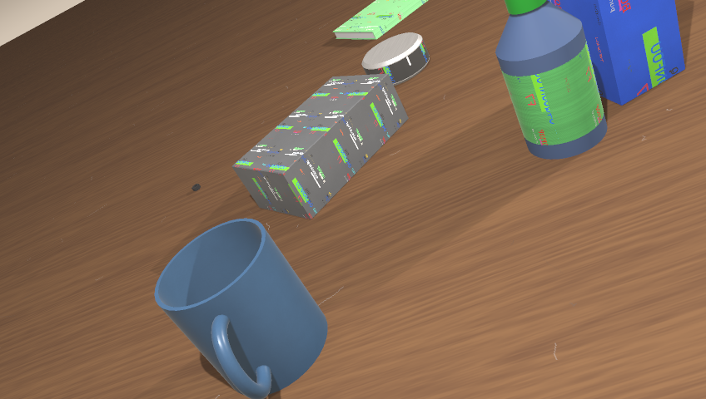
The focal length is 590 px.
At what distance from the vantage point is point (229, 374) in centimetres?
35.7

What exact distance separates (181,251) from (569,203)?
293 millimetres

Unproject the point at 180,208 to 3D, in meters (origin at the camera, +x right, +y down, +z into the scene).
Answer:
(-0.220, 0.011, 0.744)

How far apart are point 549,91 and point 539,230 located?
109mm

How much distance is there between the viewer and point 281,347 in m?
0.406

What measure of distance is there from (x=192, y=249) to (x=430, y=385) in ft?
0.665

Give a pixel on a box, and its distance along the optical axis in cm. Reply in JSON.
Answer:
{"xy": [321, 145], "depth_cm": 58.0}

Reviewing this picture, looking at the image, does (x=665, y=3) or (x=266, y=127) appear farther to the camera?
(x=266, y=127)

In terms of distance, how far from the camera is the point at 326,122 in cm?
59.9

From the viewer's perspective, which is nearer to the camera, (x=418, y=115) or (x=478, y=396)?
(x=478, y=396)

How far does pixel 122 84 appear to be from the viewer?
1.509 metres

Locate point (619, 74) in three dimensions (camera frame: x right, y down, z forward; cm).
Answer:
(22.3, -10.5, 49.0)

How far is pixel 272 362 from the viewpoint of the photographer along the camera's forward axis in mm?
407

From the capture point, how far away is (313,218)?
1.914 feet

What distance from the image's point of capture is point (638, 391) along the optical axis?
12.06 inches

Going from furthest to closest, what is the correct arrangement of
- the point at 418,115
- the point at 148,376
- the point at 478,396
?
1. the point at 418,115
2. the point at 148,376
3. the point at 478,396

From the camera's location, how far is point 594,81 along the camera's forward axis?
461 mm

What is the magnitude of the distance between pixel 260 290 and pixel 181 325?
0.194 feet
